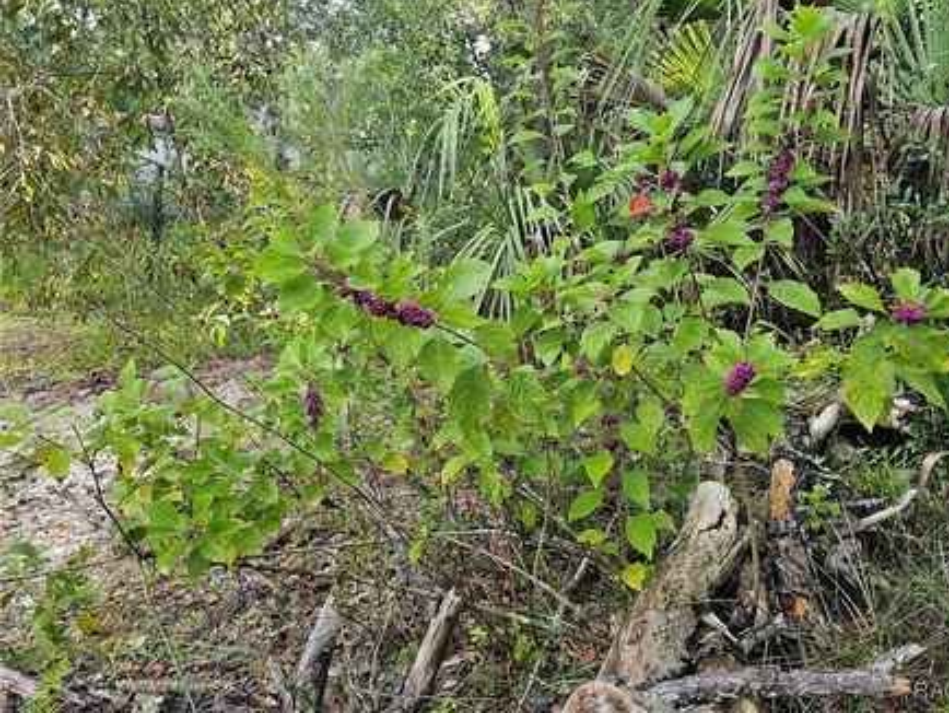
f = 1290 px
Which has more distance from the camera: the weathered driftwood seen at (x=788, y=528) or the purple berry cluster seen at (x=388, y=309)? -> The weathered driftwood
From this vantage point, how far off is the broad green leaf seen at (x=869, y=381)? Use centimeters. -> 197.5 centimeters
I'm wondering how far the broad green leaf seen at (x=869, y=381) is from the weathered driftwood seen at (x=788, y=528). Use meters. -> 0.636 meters
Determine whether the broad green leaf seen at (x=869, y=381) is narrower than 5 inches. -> Yes
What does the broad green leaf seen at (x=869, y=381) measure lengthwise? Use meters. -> 0.141 meters
